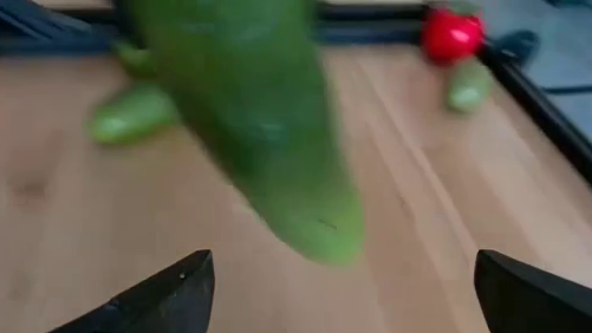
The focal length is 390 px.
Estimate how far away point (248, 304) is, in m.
0.263
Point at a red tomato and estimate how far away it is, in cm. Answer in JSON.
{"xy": [454, 31], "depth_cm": 44.1}
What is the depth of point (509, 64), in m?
0.468
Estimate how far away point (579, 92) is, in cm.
212.2
